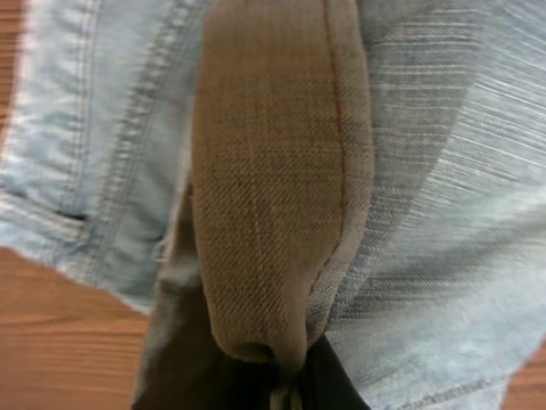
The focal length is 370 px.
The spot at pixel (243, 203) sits 0.078 m from the camera.
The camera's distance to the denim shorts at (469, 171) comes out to 0.184 m.
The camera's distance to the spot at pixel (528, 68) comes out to 0.164 m.
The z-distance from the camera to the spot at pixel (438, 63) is 0.161 m.
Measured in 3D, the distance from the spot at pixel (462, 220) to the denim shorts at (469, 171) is 0.028 m.
